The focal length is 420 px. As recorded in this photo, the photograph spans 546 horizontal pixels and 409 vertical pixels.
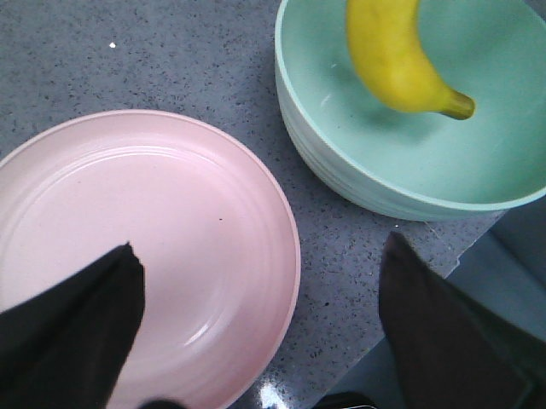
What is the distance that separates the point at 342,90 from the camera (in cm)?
33.1

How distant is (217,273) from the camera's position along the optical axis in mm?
266

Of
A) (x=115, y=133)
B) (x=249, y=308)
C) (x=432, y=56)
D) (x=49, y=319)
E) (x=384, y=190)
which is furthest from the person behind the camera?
(x=432, y=56)

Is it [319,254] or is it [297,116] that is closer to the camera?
[297,116]

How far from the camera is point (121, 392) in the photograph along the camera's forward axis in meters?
0.226

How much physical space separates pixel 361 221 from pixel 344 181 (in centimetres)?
8.2

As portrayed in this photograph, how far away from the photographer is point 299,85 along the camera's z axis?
0.302 m

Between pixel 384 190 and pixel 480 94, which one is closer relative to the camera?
pixel 384 190

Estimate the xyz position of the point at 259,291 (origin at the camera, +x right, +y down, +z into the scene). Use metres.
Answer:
(-0.009, 0.066, 0.258)

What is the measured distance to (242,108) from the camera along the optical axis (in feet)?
1.066

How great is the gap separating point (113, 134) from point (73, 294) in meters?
0.216

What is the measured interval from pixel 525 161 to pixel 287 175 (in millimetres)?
152

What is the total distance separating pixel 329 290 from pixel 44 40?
0.931 feet

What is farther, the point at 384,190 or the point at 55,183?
the point at 55,183

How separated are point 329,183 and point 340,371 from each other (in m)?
0.115

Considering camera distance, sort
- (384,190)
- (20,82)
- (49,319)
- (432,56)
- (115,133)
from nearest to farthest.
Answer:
(49,319) < (384,190) < (115,133) < (20,82) < (432,56)

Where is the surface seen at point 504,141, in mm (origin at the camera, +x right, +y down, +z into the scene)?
(156, -30, 284)

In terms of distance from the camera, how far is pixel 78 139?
27.5cm

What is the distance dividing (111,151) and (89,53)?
0.096m

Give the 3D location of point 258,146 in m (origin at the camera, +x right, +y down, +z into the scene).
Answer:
(-0.011, -0.030, 0.312)

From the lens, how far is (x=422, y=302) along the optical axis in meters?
0.097

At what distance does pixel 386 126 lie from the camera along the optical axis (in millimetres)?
328

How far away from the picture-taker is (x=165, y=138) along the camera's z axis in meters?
0.290
